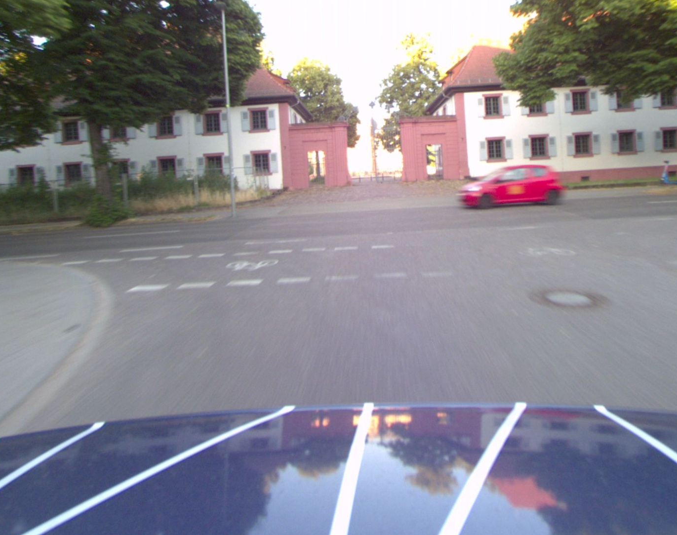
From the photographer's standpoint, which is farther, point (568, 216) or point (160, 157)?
point (160, 157)

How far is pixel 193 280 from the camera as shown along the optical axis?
25.9 feet

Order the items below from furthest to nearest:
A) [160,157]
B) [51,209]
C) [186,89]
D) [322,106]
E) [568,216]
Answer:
[322,106] → [160,157] → [51,209] → [186,89] → [568,216]

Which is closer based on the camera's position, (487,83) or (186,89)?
(186,89)

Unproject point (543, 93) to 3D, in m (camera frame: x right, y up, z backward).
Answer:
(9.17, 7.65, -18.36)

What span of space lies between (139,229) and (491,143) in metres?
22.5

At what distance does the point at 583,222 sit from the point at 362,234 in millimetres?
5904

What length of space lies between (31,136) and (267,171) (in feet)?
42.6

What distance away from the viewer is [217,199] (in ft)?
75.8

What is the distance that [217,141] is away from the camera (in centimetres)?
3026

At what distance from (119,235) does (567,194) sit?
15.3 meters

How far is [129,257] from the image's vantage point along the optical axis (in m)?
11.0

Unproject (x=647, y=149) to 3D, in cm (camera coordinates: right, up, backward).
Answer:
(2134, 792, -2859)

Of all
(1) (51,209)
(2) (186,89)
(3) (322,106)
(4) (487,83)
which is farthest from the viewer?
(3) (322,106)

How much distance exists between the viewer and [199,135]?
30270 millimetres

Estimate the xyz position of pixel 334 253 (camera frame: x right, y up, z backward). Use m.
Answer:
(-0.05, 0.32, -9.60)

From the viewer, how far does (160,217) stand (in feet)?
72.5

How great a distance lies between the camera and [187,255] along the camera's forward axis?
10579 mm

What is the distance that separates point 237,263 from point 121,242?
659 cm

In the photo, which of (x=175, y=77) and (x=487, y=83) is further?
(x=487, y=83)

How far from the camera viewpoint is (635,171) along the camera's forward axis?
94.8 ft

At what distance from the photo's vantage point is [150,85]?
1765 cm

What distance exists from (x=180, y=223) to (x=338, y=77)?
108 ft
